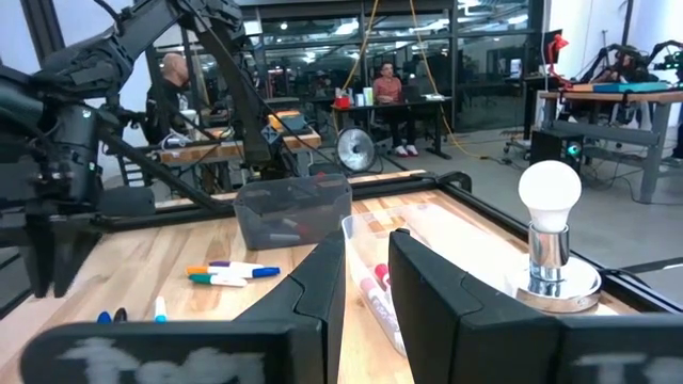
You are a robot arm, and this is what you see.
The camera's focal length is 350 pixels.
the marker at pixel <200, 277> forward separation from the fingertips along the gripper's pointing direction:
313 millimetres
the marker at pixel <200, 277> left or right of hand:
left
Fingers up or down in cam image for the marker at pixel <200, 277>:
down
